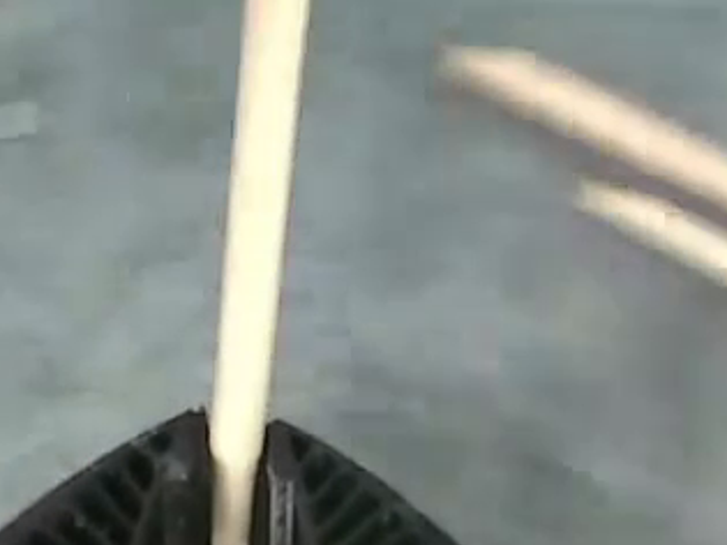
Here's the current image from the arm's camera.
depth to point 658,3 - 16cm.
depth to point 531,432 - 18cm.
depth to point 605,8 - 16cm.
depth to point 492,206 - 17cm.
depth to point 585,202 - 17cm.
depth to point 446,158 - 17cm.
